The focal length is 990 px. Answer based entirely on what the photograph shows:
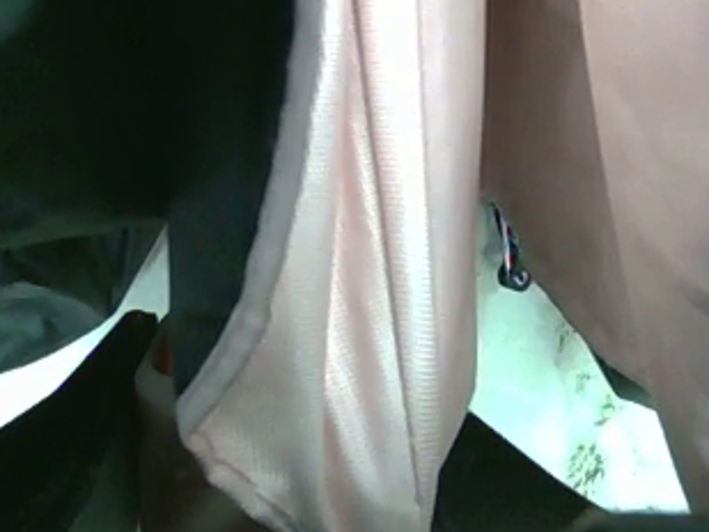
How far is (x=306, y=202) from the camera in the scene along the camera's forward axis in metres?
0.072

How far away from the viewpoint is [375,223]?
0.074m

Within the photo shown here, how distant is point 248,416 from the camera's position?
0.081m

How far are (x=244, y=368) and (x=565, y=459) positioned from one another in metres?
0.119

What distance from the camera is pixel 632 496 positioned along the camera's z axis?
0.187 meters

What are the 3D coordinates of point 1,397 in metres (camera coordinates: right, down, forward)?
(-0.065, 0.024, 0.182)

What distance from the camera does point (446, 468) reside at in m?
0.090

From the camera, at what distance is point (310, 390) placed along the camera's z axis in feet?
0.251

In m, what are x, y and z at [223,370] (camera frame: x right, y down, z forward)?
(-0.011, 0.008, 0.081)

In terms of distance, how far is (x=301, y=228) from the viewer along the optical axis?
7.2 cm

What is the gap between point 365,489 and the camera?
0.080 m

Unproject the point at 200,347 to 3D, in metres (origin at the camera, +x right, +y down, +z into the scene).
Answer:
(-0.013, 0.007, 0.084)

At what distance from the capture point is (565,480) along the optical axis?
7.31 inches

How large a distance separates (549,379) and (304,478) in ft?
0.357

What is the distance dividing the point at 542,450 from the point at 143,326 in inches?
3.27
